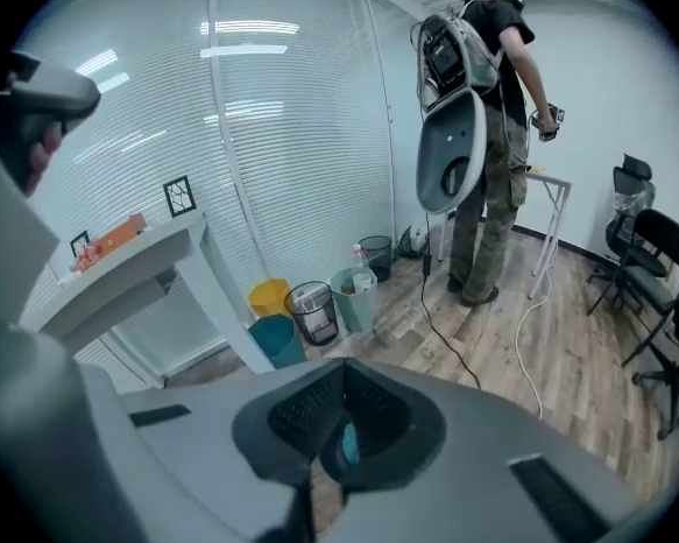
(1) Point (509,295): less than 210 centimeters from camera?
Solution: yep
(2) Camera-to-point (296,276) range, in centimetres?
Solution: 106.5 centimeters
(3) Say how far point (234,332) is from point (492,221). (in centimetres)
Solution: 100.4 centimeters
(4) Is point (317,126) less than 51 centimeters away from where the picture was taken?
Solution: nope
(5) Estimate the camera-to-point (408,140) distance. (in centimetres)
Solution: 118.4 centimeters
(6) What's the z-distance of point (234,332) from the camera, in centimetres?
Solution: 36.3 centimeters
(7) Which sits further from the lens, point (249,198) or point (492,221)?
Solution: point (249,198)
